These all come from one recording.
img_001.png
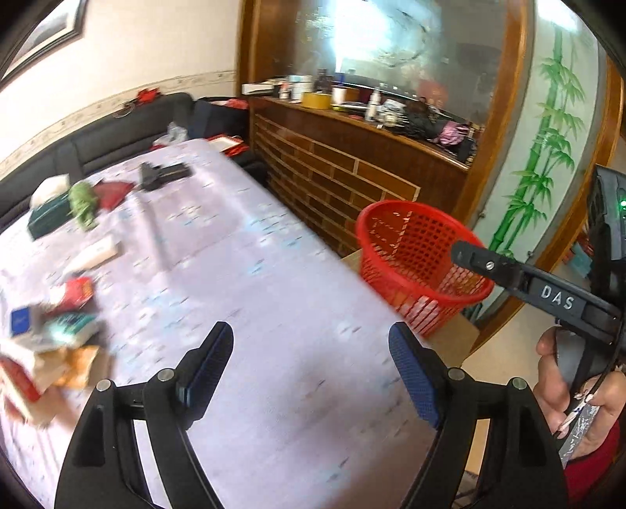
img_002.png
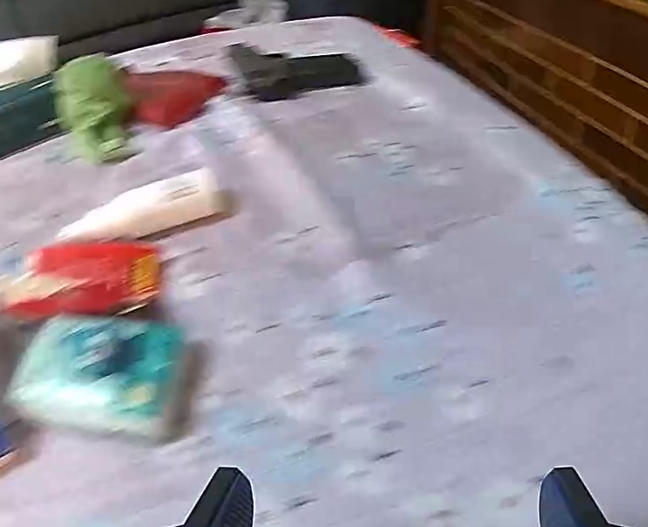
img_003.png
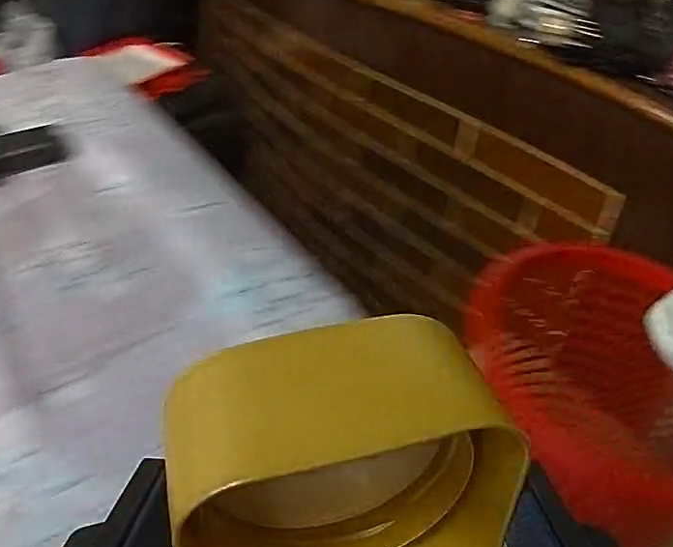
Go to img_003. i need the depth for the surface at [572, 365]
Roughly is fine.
0.43 m

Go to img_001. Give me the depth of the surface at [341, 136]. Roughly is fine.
0.66 m

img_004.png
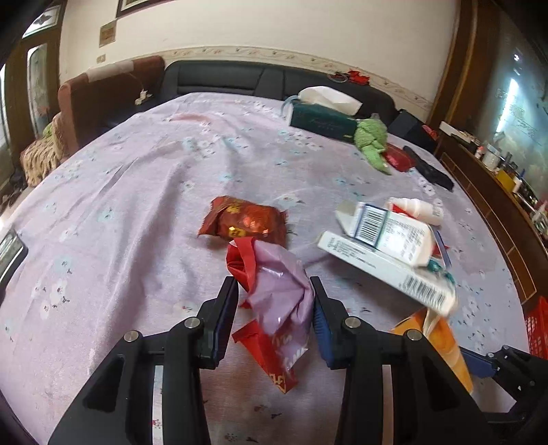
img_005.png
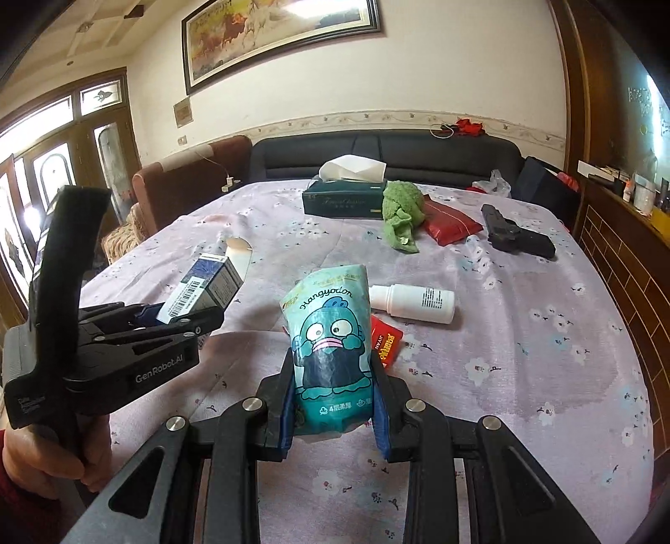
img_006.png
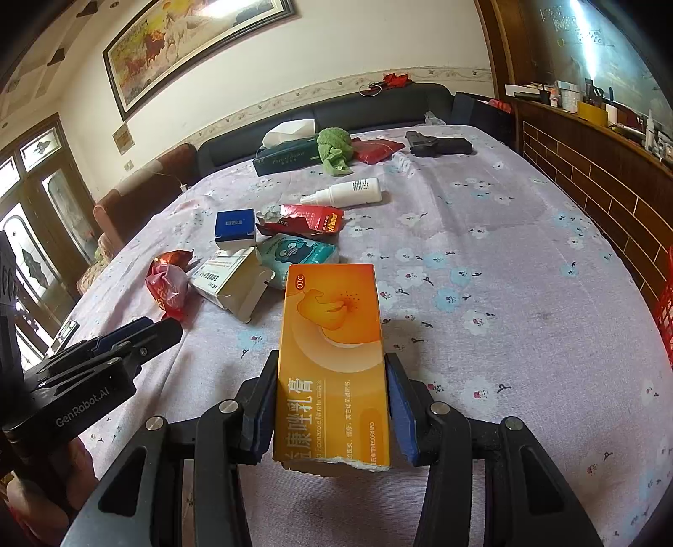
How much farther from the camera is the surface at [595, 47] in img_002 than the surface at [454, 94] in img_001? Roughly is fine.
0.26 m

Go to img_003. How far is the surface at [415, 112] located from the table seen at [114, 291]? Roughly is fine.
0.53 m

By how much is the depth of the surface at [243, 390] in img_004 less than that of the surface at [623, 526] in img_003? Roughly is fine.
0.15 m

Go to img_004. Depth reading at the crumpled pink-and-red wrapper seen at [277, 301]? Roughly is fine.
0.10 m

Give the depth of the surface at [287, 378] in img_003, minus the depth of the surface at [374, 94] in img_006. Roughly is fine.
-1.06 m

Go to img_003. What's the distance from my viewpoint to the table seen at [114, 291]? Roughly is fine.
0.36 m

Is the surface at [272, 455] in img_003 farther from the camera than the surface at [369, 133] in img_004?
no

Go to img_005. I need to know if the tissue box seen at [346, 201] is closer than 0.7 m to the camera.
yes

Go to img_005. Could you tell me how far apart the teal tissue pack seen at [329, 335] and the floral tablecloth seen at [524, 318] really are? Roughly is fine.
0.22 m

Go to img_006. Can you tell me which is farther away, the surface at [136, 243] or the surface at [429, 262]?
the surface at [136, 243]

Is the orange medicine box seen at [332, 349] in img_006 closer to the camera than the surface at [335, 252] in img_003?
yes

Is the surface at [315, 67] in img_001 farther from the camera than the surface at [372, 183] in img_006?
yes

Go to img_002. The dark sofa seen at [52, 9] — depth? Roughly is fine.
1.24 m

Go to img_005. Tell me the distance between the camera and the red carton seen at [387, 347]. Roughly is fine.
0.20 m

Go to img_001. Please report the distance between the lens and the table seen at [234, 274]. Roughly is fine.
0.27 m

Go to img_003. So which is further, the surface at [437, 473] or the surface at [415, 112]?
the surface at [415, 112]

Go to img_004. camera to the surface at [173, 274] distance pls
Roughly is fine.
0.14 m

